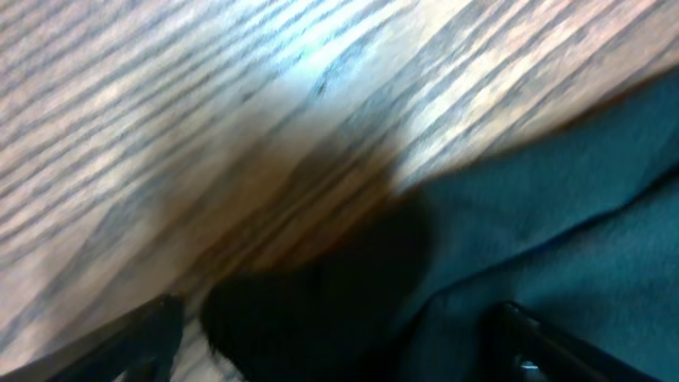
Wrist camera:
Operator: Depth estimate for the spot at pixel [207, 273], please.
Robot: Approximately 9.9 centimetres.
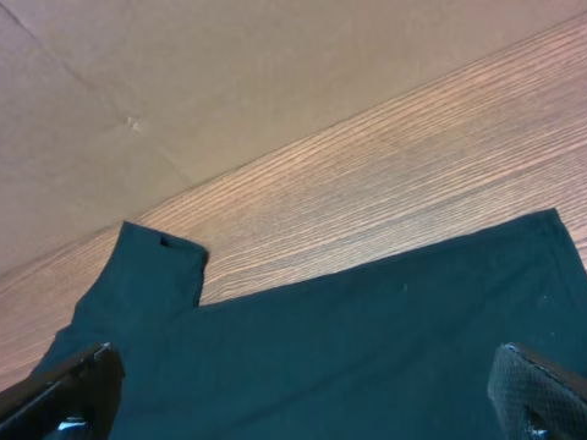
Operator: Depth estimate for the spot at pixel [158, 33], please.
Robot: Approximately 37.0 centimetres.
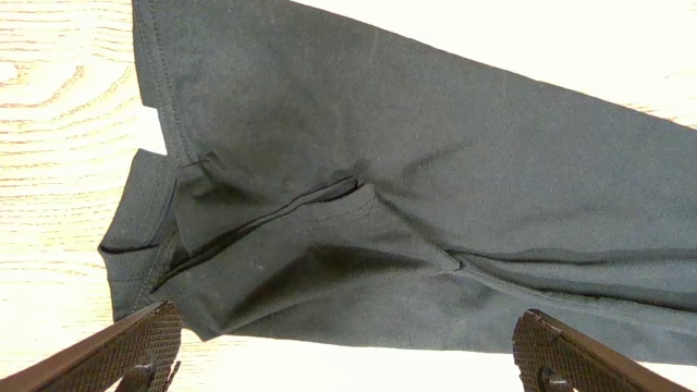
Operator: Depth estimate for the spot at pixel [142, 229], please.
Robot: Approximately 24.2 centimetres.
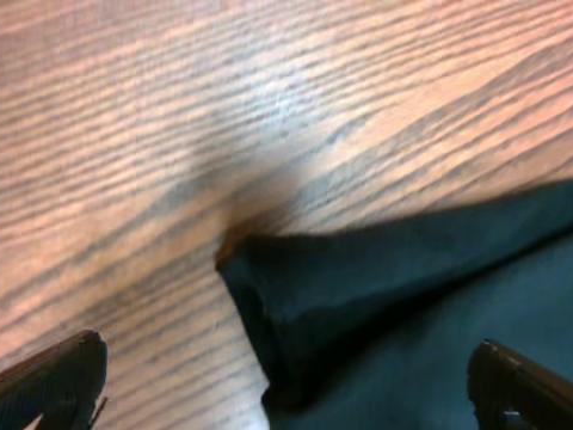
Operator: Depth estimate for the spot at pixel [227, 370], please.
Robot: Approximately 16.5 centimetres.
